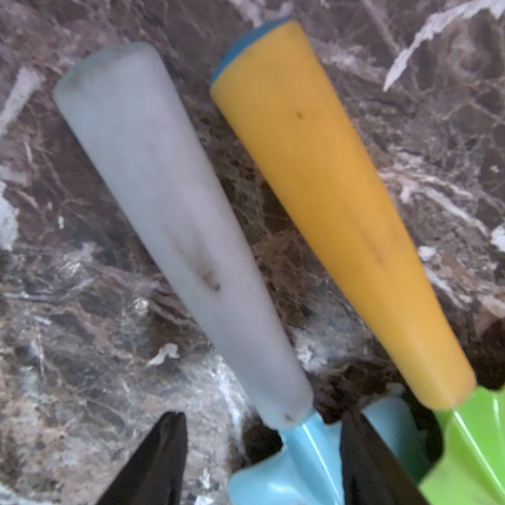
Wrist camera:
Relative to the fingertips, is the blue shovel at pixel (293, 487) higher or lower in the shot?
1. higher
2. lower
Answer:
2
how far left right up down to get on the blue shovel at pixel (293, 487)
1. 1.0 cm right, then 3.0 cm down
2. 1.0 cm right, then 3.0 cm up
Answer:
1
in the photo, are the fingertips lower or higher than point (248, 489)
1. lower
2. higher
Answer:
2
